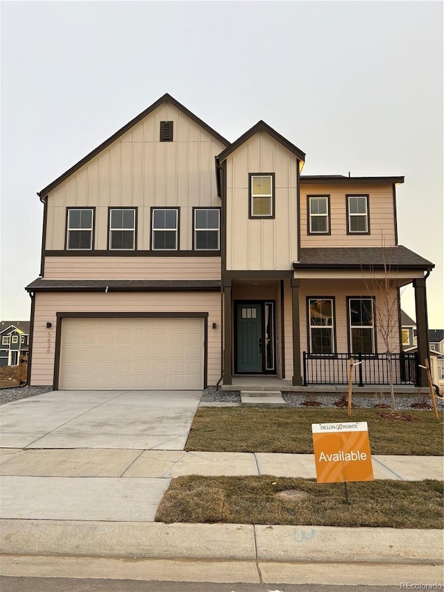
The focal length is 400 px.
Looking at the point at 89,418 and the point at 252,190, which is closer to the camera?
the point at 89,418

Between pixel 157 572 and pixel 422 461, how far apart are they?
438cm

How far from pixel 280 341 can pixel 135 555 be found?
10.5m

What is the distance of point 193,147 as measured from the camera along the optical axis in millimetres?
14734

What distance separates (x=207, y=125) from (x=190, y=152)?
3.77 ft

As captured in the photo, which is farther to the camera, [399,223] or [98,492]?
[399,223]

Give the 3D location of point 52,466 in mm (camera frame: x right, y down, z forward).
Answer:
(-2324, 2338, 5547)

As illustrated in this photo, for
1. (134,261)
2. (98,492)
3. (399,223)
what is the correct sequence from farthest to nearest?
(399,223)
(134,261)
(98,492)

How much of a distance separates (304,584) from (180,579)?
93cm

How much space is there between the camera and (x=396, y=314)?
1314 centimetres

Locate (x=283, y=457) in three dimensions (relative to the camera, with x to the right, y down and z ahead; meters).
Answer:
(0.91, 2.39, 6.00)

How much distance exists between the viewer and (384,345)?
13359 mm

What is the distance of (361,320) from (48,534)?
11725 mm

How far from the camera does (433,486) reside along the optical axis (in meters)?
4.82

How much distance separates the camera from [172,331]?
45.2ft

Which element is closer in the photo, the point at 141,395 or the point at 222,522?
the point at 222,522

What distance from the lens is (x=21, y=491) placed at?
15.2 feet

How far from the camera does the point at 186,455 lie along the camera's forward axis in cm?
602

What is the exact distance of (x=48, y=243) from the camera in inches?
565

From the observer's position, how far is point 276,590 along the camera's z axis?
114 inches

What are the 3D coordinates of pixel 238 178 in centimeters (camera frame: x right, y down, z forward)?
(53, -366, 1257)

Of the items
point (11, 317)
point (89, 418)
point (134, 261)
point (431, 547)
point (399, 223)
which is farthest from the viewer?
point (11, 317)

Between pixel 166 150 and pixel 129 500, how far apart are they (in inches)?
505
